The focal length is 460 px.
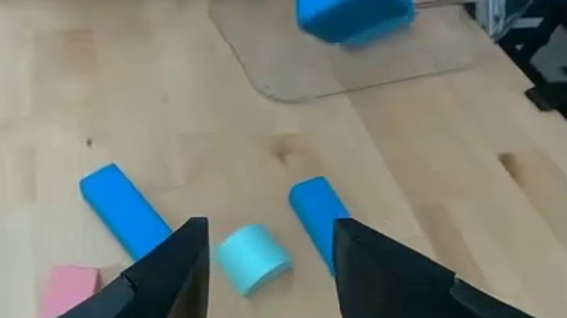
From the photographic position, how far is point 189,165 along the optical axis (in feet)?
0.987

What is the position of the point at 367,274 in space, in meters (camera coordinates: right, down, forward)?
(0.015, 0.022, 0.088)

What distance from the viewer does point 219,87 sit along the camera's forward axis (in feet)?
1.159

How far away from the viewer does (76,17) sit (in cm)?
37.0

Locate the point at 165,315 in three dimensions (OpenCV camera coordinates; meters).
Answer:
(-0.016, 0.021, 0.060)

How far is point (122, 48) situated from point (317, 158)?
178 millimetres

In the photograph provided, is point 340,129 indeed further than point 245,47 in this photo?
No

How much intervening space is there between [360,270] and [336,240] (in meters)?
0.016

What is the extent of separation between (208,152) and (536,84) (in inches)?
12.40

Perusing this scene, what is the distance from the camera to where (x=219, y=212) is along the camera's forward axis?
0.284 m

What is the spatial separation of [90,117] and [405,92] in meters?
0.252

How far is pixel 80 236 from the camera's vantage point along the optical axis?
0.252m

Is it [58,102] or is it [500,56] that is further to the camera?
[500,56]

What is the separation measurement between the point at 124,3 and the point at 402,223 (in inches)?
11.59

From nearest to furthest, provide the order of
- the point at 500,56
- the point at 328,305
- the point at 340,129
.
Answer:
1. the point at 328,305
2. the point at 340,129
3. the point at 500,56

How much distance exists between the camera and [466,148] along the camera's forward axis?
1.214 ft

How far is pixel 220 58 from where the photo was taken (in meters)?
0.376

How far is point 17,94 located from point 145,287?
298 mm

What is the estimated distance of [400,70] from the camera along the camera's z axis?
41.4 centimetres

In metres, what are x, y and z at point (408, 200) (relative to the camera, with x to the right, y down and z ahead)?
(0.084, 0.029, 0.324)

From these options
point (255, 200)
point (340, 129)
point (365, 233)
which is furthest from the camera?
point (340, 129)

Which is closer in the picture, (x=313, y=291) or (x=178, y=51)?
(x=313, y=291)

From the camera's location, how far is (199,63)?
366 mm
